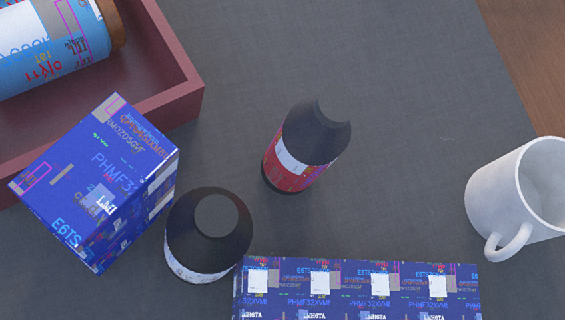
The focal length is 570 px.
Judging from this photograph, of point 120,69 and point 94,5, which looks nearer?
point 94,5

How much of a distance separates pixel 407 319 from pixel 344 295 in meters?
0.06

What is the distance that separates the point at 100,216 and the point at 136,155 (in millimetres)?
46

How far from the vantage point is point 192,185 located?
55.1 cm

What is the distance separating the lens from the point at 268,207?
1.837 ft

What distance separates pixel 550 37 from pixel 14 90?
1495mm

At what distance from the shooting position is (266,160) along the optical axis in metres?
0.54

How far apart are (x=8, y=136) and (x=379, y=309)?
0.36 m

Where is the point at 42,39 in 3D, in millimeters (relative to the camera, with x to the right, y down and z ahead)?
(-201, -101, 484)

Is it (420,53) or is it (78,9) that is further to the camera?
(420,53)

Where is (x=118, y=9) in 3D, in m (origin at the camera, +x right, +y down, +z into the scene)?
(-0.167, -0.154, 0.586)

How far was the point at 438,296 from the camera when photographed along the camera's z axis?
50.1 cm

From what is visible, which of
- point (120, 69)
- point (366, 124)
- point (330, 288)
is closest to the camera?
point (330, 288)

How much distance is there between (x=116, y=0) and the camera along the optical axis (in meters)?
0.59

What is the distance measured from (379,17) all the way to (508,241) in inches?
11.05

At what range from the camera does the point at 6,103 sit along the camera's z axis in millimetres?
534

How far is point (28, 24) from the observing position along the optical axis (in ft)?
1.57

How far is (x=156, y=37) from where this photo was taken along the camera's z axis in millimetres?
529

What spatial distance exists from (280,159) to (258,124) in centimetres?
9.6

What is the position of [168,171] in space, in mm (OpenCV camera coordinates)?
(-82, 8, 416)

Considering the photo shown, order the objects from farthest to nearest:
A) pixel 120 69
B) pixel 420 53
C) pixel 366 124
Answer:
pixel 420 53, pixel 366 124, pixel 120 69

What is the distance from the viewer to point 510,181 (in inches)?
20.79
